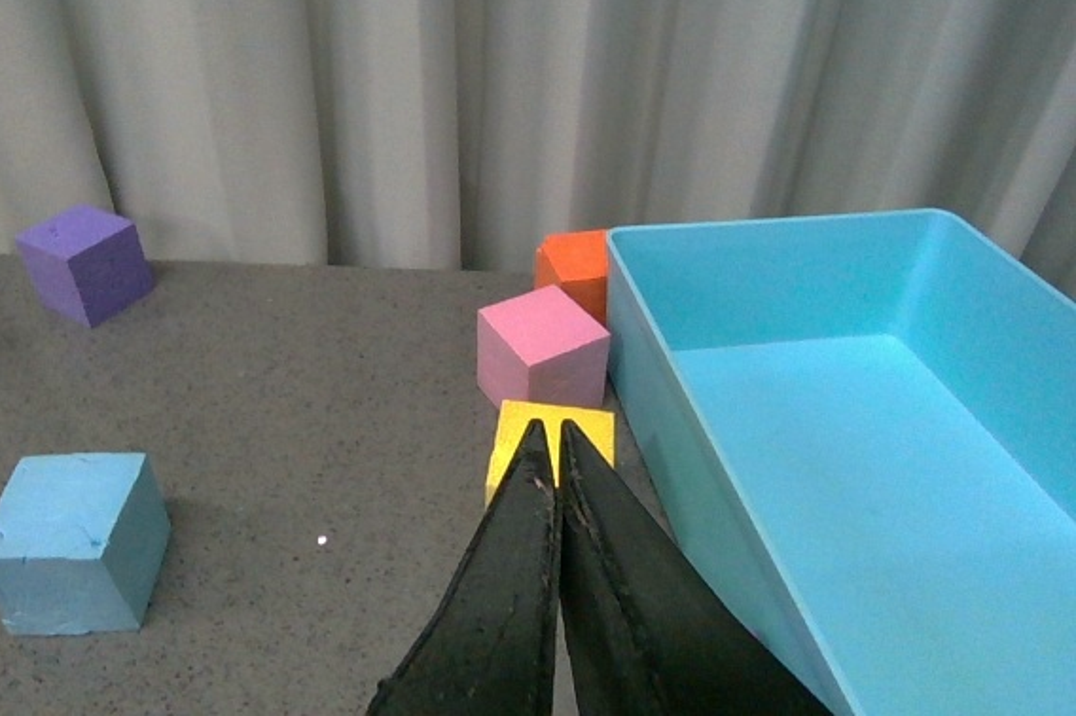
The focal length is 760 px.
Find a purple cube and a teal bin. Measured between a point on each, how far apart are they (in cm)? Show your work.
Purple cube: pixel (84, 260), depth ≈ 53.8 cm
Teal bin: pixel (845, 389), depth ≈ 49.9 cm
Gap across the image ≈ 53.3 cm
Depth gap = 53.8 - 49.9 = 3.9 cm
Total distance = sqrt(gap across the image^2 + depth gap^2) = sqrt(53.3^2 + 3.9^2) = 53.4 cm
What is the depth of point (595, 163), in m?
0.601
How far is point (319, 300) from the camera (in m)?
0.589
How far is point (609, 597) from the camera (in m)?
0.070
